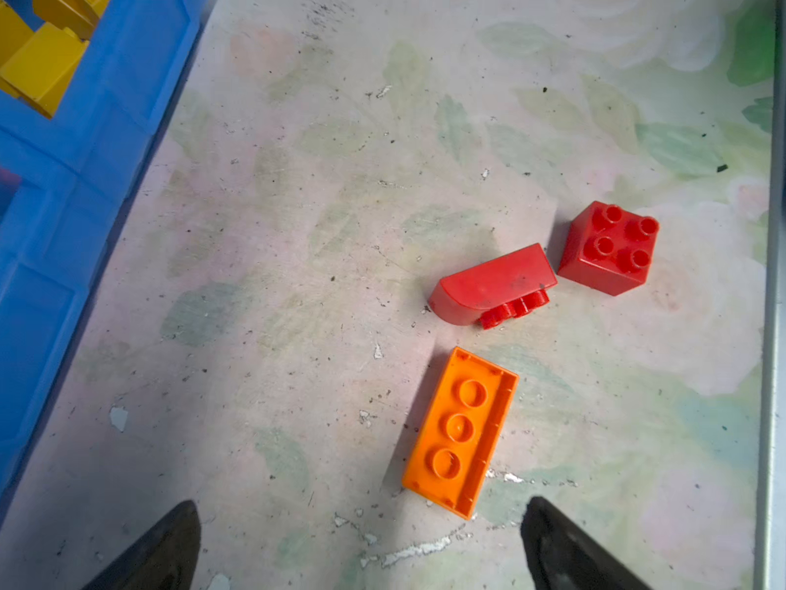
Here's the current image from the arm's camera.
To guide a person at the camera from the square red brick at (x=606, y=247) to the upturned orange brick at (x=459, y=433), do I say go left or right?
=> left
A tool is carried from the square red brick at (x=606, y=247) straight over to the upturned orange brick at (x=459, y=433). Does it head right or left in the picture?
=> left
